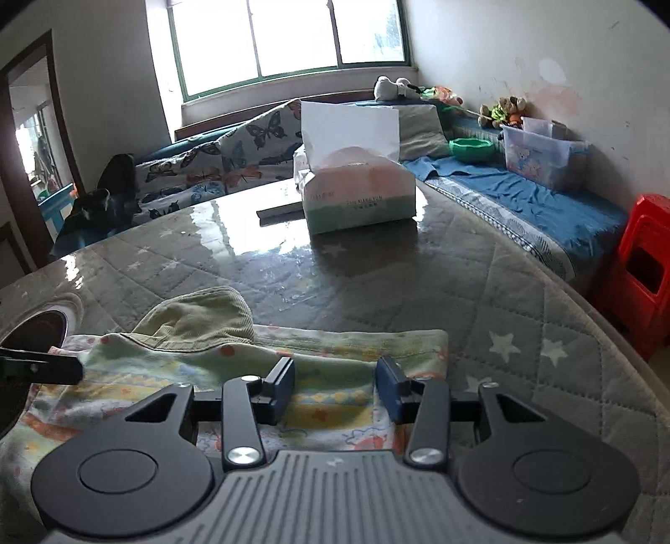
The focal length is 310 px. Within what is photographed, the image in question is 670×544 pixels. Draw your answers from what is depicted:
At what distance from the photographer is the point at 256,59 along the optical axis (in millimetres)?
2059

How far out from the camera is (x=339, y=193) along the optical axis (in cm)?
30.6

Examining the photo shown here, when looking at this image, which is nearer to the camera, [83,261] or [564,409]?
[564,409]

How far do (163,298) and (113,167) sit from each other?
1.86m

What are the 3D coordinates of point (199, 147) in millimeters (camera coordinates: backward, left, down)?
(-1585, 804, -850)

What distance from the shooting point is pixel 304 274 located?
0.28 m

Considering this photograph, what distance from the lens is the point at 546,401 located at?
13.9 cm

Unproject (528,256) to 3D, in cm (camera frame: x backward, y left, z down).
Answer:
(-25.1, -18.2, -3.2)

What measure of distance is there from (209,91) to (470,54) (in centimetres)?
209.8

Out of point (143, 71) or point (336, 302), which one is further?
point (143, 71)

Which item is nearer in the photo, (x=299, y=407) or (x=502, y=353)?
(x=299, y=407)

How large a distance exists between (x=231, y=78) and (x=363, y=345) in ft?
9.31

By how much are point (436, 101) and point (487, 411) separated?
230.4 centimetres

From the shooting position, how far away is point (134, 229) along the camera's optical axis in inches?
18.89

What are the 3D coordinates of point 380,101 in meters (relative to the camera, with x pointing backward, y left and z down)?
(-1.804, -0.306, -1.270)

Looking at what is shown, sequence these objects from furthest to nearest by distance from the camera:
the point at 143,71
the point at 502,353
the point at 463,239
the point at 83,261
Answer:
the point at 143,71, the point at 83,261, the point at 463,239, the point at 502,353

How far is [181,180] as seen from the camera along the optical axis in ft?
5.25

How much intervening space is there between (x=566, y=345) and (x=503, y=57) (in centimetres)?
203.1

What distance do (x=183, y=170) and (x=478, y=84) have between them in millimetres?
2006

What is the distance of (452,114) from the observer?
70.50 inches

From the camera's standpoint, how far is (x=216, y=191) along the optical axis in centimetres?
159.1

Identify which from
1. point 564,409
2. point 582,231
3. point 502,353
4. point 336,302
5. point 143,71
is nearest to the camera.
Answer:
point 564,409

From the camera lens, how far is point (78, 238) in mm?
1119
